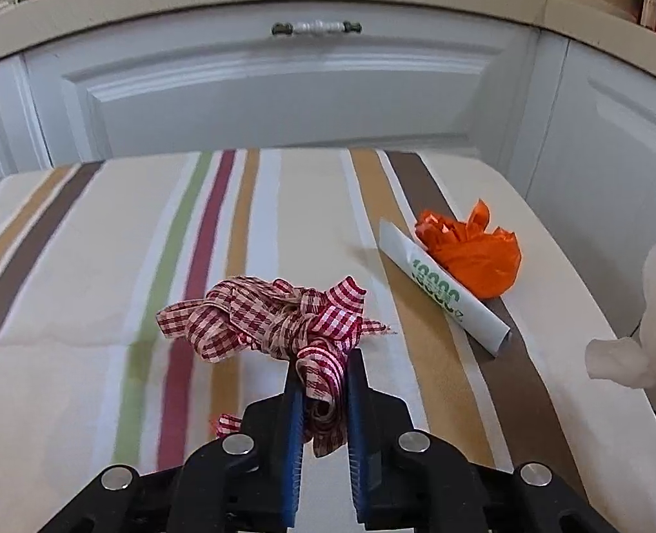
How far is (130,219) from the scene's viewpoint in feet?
0.812

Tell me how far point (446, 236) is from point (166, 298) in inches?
5.87

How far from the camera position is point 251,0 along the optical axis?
40.1cm

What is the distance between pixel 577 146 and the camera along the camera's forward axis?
548mm

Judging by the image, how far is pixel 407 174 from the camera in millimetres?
303

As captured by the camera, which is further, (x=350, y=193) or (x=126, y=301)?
(x=350, y=193)

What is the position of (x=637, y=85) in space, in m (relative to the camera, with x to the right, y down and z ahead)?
(0.447, -0.261, 0.394)

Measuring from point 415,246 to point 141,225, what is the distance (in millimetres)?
175

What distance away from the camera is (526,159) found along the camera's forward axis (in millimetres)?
675

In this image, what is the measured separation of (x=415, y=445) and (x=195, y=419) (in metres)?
0.104

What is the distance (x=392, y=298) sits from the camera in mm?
201

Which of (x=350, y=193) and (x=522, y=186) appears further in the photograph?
(x=522, y=186)

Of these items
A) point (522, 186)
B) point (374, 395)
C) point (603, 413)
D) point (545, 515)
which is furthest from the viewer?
point (522, 186)

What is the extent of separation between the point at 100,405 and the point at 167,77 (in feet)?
1.433

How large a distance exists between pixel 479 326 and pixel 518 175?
655 mm

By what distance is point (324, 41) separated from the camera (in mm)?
472

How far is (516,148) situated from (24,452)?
82.4 cm

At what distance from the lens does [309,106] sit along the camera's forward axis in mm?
530

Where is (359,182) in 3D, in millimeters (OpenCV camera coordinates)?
(24, -63, 291)

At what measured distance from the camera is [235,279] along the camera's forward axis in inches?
5.49

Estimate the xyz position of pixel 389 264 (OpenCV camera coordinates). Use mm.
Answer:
(34, -1, 221)

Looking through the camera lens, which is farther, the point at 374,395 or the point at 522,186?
the point at 522,186

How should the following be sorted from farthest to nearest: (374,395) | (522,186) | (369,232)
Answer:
(522,186) > (369,232) > (374,395)
